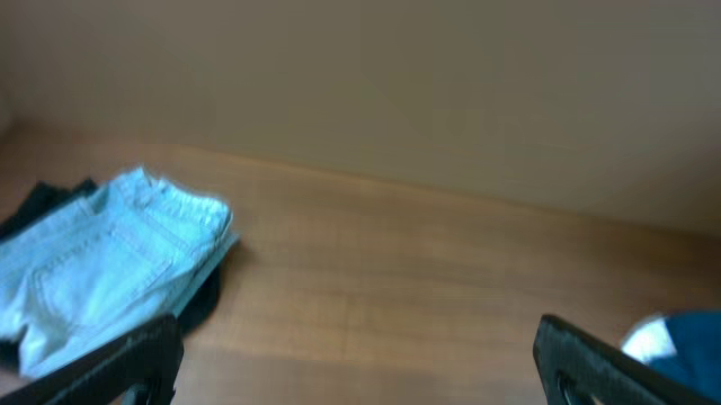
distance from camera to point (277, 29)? About 53.3 centimeters.
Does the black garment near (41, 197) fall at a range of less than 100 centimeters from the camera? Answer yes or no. Yes
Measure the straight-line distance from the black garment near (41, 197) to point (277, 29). 43.7 centimeters or so.
